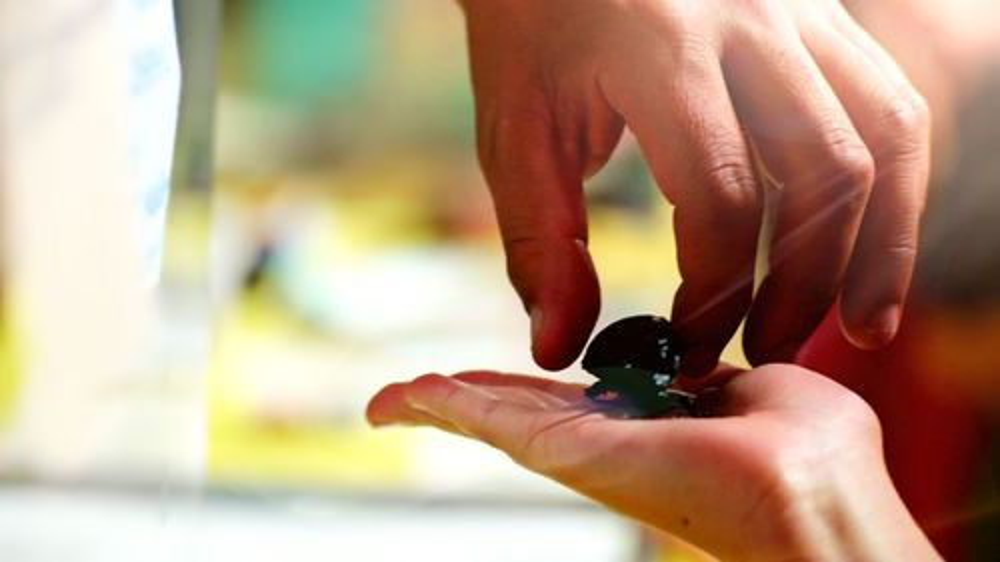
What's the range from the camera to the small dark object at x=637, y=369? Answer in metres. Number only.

0.48

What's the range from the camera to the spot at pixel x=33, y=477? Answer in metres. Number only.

0.51

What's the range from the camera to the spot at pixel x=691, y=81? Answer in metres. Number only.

0.47

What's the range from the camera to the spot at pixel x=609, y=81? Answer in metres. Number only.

0.48

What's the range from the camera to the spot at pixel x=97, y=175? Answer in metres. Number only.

0.51

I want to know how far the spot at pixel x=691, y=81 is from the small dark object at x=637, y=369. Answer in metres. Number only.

0.07

